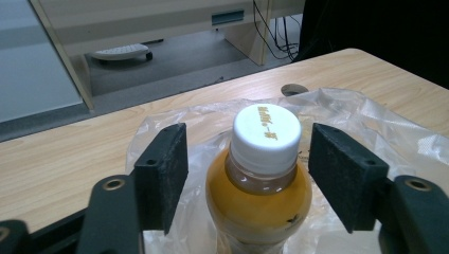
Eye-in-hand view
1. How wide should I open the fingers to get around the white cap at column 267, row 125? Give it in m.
Around 0.027 m, I'd say.
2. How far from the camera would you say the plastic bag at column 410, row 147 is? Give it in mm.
Maybe 225 mm.
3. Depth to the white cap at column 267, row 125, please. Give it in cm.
It's roughly 9.8 cm from the lens.
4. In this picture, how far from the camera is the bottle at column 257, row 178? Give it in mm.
Somewhere near 102 mm.
